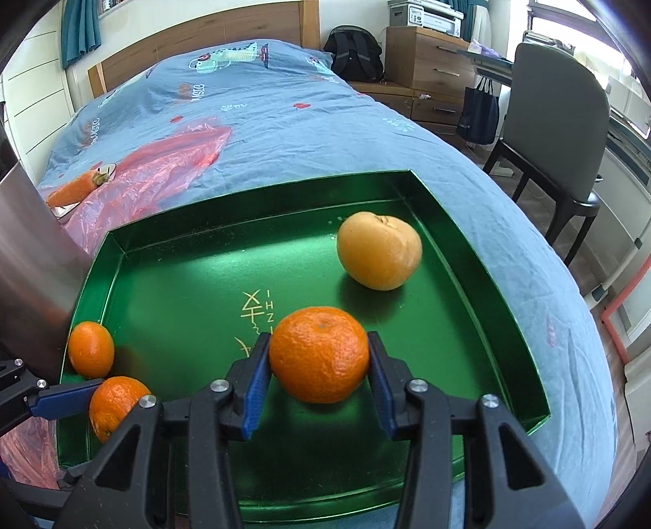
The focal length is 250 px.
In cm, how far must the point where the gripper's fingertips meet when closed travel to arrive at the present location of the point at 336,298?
4.0

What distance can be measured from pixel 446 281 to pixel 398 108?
4.764 ft

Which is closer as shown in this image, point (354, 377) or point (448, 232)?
point (354, 377)

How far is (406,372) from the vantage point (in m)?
0.086

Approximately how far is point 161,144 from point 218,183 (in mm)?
261

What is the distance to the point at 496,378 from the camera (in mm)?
117

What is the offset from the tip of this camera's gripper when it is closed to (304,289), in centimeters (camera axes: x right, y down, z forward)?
(-1.1, -2.6, 3.9)

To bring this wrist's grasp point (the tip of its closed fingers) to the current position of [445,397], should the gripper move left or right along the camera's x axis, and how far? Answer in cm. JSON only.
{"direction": "right", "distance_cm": 4.1}

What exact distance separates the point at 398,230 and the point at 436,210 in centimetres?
6.5

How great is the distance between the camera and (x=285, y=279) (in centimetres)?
17.4

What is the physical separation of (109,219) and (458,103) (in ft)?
5.866

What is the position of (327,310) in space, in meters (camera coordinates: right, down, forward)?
(0.004, 0.016, 0.109)

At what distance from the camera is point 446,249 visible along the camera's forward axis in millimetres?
172

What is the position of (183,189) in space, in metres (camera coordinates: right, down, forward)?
(-0.158, -0.097, 0.251)

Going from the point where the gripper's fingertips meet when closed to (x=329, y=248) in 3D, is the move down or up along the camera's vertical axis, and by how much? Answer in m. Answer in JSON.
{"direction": "up", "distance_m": 0.056}

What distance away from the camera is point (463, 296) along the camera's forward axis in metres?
0.154

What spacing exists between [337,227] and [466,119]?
4.641 ft

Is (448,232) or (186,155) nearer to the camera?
(448,232)

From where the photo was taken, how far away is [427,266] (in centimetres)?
17.4

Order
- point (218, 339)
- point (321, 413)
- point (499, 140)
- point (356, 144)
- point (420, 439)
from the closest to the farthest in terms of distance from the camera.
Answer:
point (420, 439) < point (321, 413) < point (218, 339) < point (356, 144) < point (499, 140)

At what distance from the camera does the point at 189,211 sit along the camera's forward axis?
7.57 inches

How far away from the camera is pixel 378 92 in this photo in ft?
3.597

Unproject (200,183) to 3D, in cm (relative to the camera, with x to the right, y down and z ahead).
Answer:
(-13.9, -10.6, 25.9)

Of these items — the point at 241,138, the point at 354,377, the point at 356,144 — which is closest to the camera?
the point at 354,377

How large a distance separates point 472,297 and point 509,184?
1.701 metres

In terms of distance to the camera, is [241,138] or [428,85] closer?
[241,138]

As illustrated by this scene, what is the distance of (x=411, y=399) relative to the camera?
2.85 inches
